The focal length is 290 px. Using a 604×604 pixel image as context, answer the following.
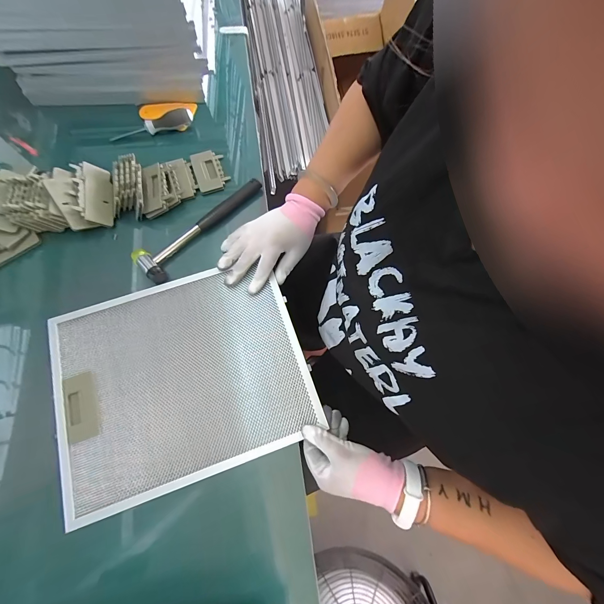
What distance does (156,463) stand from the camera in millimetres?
368

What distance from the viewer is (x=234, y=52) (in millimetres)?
667

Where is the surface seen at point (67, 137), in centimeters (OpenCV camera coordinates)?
(-49.9, -35.1, 60.9)

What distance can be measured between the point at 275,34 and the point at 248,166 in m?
0.368

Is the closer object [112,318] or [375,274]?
[375,274]

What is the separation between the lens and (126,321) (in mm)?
426

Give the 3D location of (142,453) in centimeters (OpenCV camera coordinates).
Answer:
(-20.7, 19.6, 37.1)

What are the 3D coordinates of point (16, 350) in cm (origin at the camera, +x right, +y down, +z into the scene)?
(-96.7, 16.6, 96.8)

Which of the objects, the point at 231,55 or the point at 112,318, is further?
the point at 231,55

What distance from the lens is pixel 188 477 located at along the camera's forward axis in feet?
1.186

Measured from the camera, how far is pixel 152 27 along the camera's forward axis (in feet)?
1.474

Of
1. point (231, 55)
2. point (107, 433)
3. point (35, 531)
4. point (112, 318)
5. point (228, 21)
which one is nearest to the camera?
point (107, 433)

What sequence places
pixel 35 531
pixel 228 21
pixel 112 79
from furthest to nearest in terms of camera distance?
1. pixel 228 21
2. pixel 35 531
3. pixel 112 79

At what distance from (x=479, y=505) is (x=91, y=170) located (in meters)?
0.727

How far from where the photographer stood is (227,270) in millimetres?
453

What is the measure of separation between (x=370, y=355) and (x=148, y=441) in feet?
1.027

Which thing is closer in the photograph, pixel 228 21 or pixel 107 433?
pixel 107 433

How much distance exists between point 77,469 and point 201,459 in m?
0.155

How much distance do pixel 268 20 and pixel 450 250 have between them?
3.274 ft

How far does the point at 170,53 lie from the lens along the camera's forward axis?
485 mm

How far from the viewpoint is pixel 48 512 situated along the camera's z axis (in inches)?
31.90

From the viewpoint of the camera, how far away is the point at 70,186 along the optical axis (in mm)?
455

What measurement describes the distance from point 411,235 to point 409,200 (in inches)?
1.20
